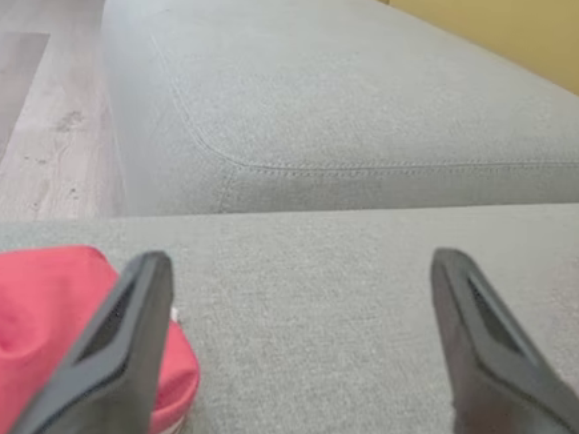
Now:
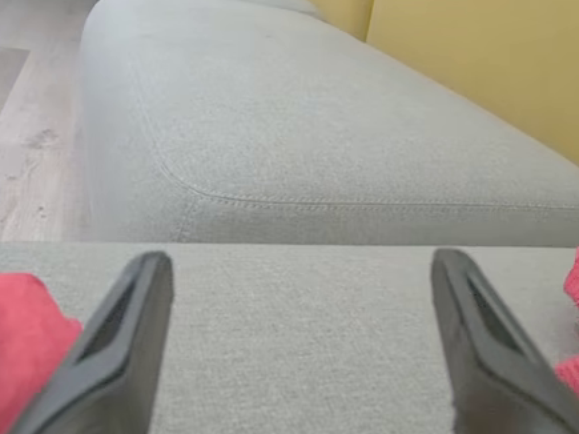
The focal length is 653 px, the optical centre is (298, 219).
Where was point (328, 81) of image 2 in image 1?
[357, 45]
